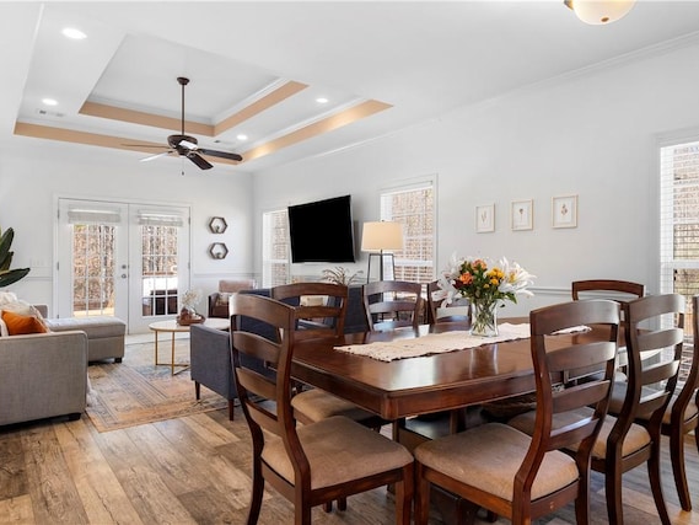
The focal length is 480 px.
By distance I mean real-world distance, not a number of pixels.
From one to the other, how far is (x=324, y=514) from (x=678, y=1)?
337 cm

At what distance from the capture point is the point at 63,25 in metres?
3.33

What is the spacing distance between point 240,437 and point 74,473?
91 cm

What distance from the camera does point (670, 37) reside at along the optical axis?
10.3 ft

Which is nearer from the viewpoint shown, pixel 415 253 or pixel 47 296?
pixel 415 253

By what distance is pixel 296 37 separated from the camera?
10.5 ft

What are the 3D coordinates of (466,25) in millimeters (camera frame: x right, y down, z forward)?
(742, -1505, 3010)

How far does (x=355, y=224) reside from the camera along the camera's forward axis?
241 inches

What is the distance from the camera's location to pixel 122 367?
5090 millimetres

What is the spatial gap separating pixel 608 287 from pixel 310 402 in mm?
2122

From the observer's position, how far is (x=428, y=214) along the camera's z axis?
5.26 m

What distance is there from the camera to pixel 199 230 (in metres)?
8.01

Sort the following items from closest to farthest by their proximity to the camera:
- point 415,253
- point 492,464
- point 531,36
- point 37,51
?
point 492,464, point 531,36, point 37,51, point 415,253

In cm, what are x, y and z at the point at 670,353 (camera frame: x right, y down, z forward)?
(231, 66, 338)

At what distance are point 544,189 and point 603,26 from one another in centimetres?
135

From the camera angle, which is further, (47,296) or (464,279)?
(47,296)

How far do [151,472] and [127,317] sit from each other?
528cm

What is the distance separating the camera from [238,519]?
2115 mm

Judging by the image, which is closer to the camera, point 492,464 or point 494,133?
point 492,464

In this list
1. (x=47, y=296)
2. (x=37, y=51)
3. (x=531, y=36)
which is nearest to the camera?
(x=531, y=36)

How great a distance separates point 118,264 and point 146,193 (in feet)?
3.84

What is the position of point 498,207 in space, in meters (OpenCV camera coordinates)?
(1.37, -0.51, 4.36)

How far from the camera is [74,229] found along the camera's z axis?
22.8 feet
